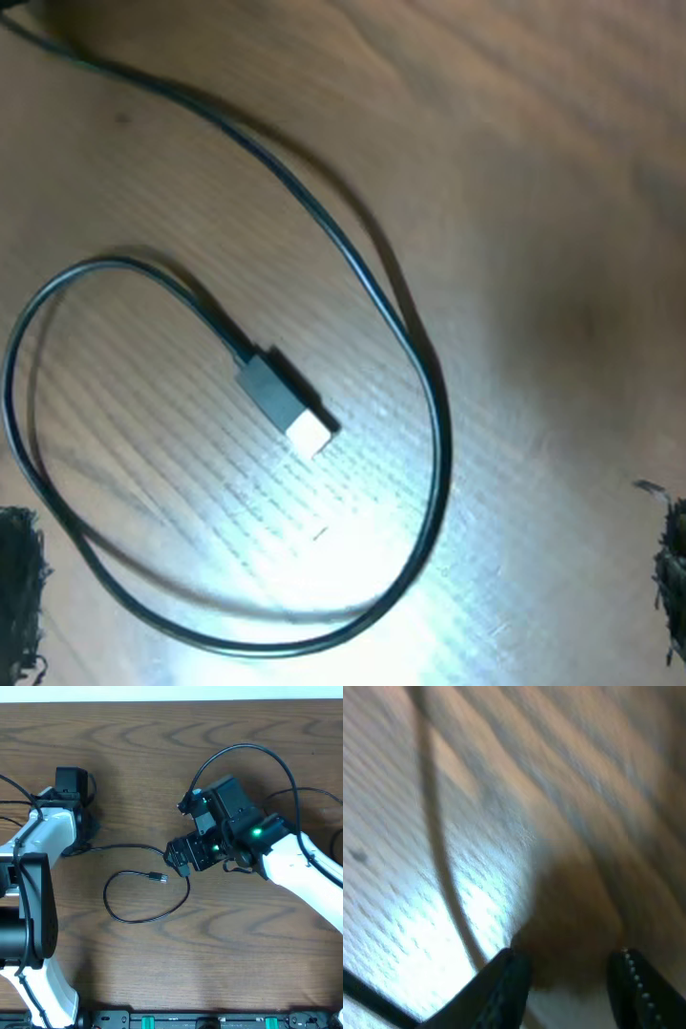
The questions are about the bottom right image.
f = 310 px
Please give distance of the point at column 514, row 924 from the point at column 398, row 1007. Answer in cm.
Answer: 4.8 cm.
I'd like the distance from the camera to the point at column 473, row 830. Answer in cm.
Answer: 9.9 cm.
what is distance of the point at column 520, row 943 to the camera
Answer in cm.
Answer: 9.9 cm.
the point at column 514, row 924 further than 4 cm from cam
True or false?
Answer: True.
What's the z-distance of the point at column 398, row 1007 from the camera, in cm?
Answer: 10.9 cm.
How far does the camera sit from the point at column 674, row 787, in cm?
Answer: 8.6 cm.
